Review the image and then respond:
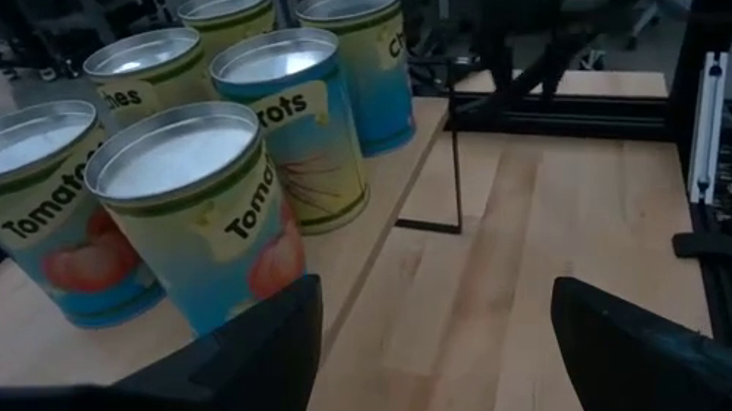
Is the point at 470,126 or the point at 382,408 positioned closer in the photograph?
the point at 382,408

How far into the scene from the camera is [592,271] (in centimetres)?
40.9

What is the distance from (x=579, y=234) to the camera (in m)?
0.445

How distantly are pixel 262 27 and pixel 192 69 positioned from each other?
0.074 m

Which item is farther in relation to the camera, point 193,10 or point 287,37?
point 193,10

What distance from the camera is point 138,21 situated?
3864mm

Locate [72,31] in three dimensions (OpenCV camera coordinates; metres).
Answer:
(-2.052, -1.222, 3.498)

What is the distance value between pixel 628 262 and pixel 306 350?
404 mm

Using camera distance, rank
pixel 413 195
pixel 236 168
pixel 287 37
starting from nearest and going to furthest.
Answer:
pixel 236 168 → pixel 287 37 → pixel 413 195

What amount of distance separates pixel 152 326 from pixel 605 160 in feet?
1.602

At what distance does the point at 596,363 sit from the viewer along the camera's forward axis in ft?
0.274

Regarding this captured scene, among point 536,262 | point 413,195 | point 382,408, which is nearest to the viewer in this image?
point 382,408

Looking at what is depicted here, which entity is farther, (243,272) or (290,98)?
(290,98)

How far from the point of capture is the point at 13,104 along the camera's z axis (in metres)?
3.519

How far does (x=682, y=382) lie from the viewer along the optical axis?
6.2cm

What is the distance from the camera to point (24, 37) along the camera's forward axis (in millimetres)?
3507

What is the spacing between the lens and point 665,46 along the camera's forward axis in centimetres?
254.1

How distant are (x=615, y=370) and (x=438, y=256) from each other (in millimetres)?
379

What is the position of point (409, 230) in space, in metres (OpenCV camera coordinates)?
(0.046, 0.026, 0.493)

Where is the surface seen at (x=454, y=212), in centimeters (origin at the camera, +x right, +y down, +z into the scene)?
(9.5, 0.8, 50.1)

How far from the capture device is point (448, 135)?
24.68 inches

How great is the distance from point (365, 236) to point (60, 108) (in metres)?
0.170

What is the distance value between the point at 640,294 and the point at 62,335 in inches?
16.16
